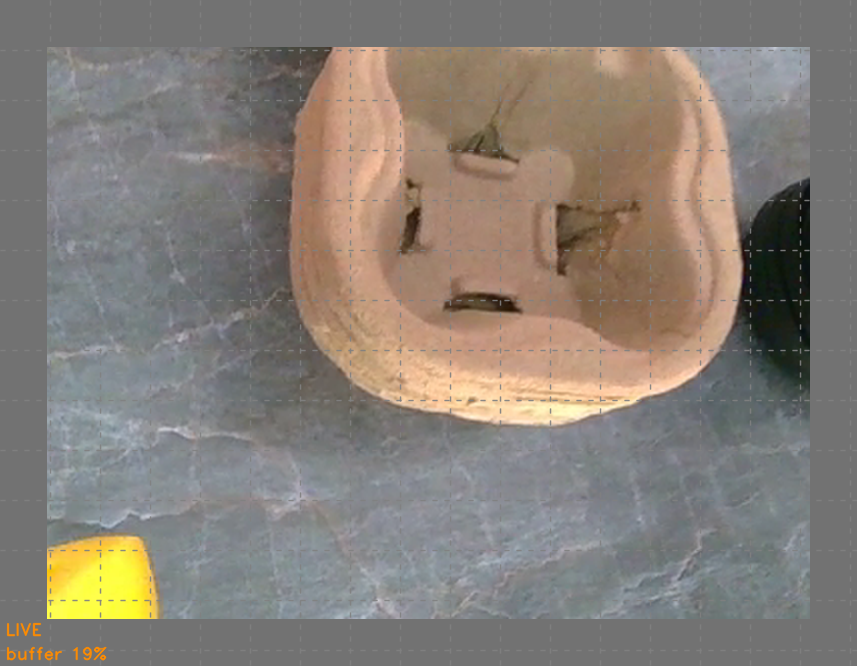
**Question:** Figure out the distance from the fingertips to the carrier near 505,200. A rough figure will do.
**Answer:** 146 mm

